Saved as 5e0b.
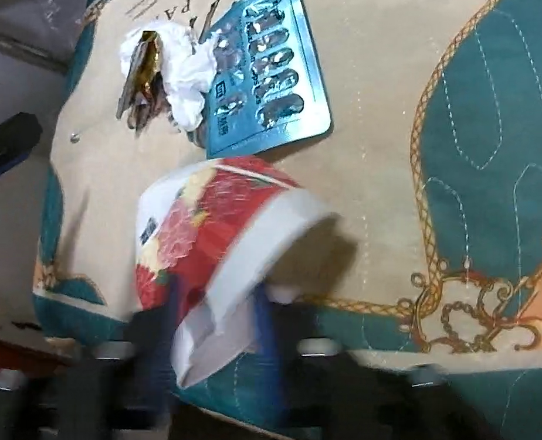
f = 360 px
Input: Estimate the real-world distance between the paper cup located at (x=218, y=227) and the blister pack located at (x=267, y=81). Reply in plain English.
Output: The vector from the paper cup located at (x=218, y=227) to the blister pack located at (x=267, y=81) has a length of 79 mm.
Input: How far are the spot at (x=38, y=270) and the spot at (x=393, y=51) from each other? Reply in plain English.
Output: The real-world distance between the spot at (x=38, y=270) and the spot at (x=393, y=51) is approximately 349 mm.
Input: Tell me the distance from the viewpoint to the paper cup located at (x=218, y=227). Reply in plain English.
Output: As far as I can tell, the paper cup located at (x=218, y=227) is 123 mm from the camera.
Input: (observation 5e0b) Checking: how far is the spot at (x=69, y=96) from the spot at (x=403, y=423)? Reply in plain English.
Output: Measured point to point, the spot at (x=69, y=96) and the spot at (x=403, y=423) are 385 mm apart.
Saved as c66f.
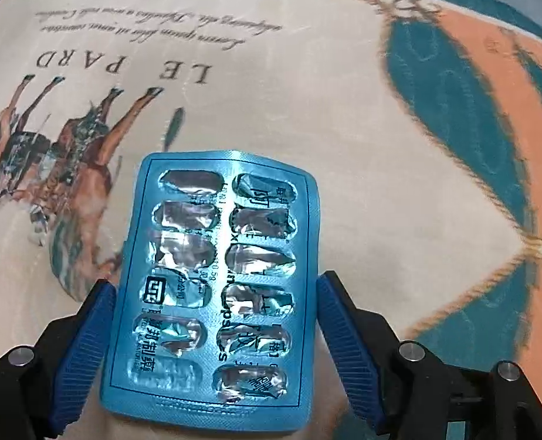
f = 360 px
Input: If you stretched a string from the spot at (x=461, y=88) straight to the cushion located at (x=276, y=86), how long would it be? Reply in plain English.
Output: The spot at (x=461, y=88) and the cushion located at (x=276, y=86) sit about 105 mm from each other.
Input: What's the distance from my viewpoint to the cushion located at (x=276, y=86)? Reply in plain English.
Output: In this image, the depth of the cushion located at (x=276, y=86) is roughly 166 mm.
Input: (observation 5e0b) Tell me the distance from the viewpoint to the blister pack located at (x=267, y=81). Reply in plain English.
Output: The range from the camera to the blister pack located at (x=267, y=81) is 160 mm.
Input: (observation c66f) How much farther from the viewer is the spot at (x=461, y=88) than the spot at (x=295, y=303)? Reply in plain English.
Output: Seen from the camera, the spot at (x=461, y=88) lies further off than the spot at (x=295, y=303) by about 57 mm.
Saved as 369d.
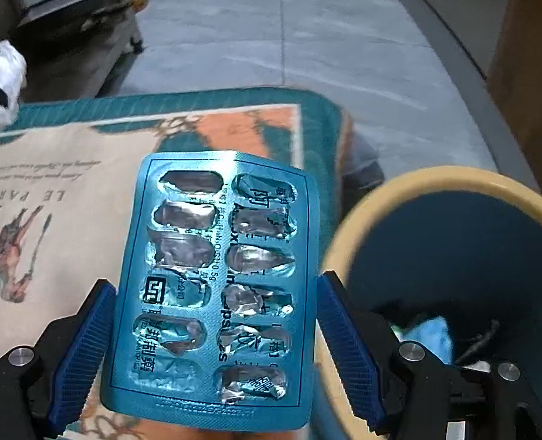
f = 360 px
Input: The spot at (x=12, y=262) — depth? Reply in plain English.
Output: The camera depth at the spot at (x=12, y=262) is 270 mm.
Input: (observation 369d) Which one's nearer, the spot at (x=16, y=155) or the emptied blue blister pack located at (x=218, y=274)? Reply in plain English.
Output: The spot at (x=16, y=155) and the emptied blue blister pack located at (x=218, y=274) differ in depth, and the closer of them is the emptied blue blister pack located at (x=218, y=274).
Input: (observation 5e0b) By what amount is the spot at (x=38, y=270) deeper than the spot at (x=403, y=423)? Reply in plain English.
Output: With the spot at (x=403, y=423) set to zero depth, the spot at (x=38, y=270) sits at 228 mm.
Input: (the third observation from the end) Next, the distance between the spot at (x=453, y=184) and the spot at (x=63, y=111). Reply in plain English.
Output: The spot at (x=453, y=184) and the spot at (x=63, y=111) sit about 360 mm from each other.
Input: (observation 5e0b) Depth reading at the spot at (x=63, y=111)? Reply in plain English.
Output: As far as I can tell, the spot at (x=63, y=111) is 320 mm from the camera.
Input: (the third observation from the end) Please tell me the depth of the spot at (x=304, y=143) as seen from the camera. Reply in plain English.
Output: In camera coordinates, the spot at (x=304, y=143) has a depth of 153 mm.
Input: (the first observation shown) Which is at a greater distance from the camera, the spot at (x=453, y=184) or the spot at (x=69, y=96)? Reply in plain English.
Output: Between the spot at (x=453, y=184) and the spot at (x=69, y=96), the more distant from the lens is the spot at (x=69, y=96).
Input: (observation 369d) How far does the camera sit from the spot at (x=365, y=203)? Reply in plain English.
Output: The spot at (x=365, y=203) has a depth from the camera of 260 mm.
